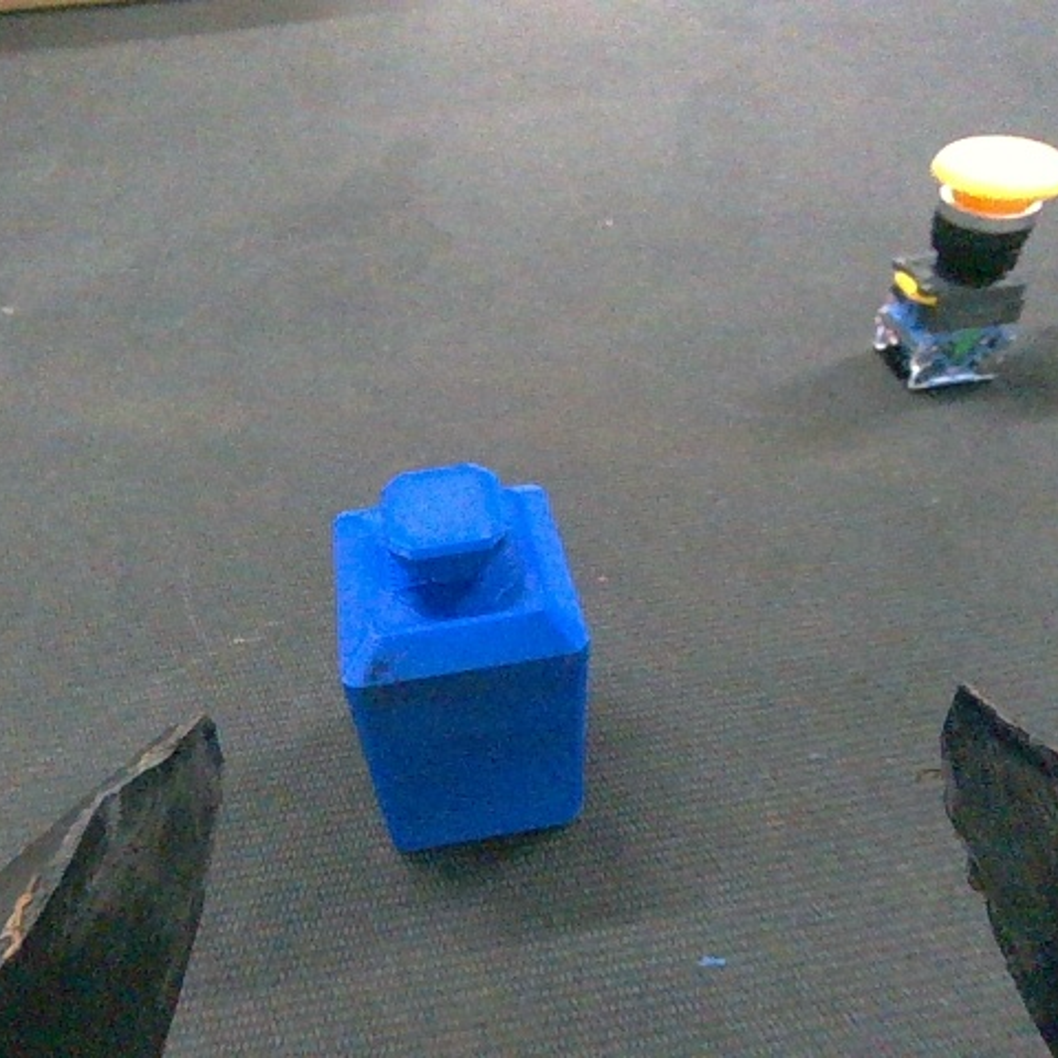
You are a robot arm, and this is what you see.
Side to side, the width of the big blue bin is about 45 mm.
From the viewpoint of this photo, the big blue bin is 159 mm away.
